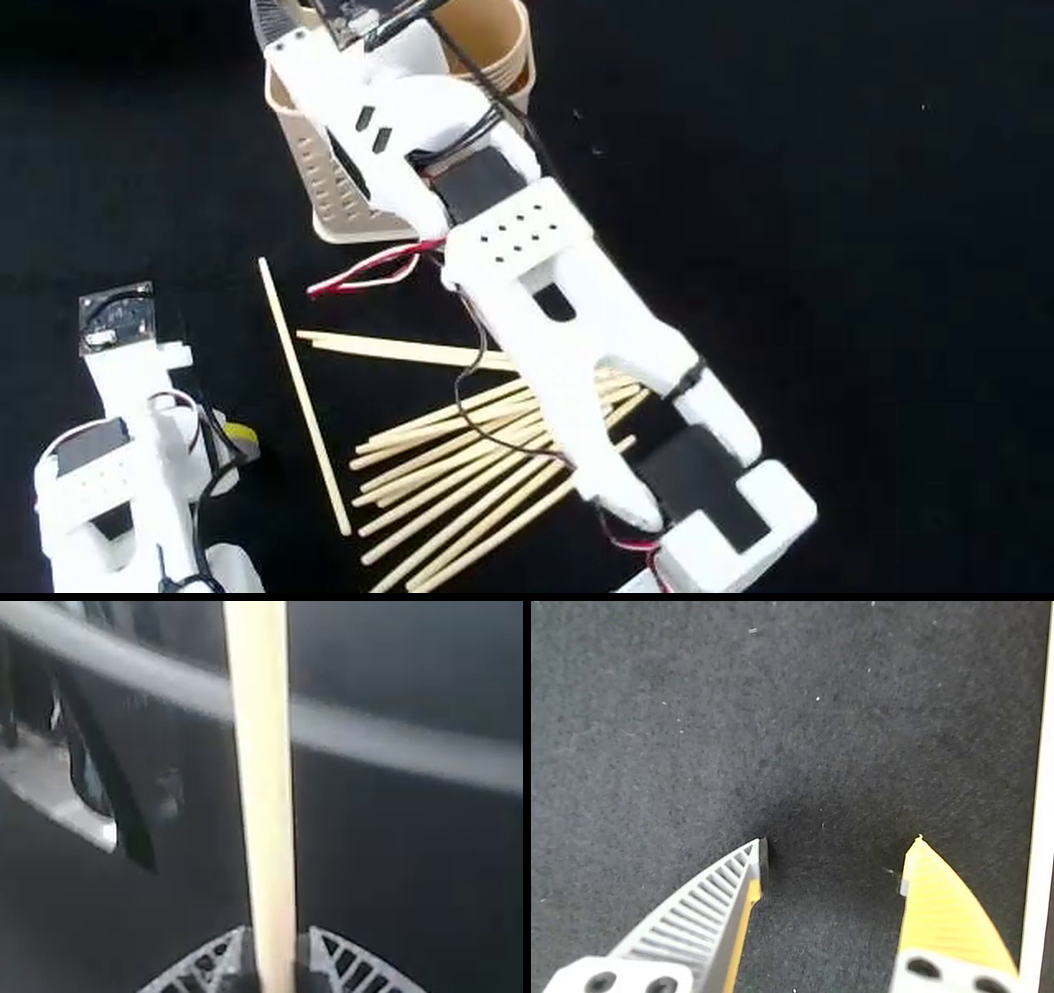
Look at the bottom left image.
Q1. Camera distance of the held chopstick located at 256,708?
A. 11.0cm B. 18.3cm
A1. A

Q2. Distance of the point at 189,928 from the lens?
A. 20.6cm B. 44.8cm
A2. B

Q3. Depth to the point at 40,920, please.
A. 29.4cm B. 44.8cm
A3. B

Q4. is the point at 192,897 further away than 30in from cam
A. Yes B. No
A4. B

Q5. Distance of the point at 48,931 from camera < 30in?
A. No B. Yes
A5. B

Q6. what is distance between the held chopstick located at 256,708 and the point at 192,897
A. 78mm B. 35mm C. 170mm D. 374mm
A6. D

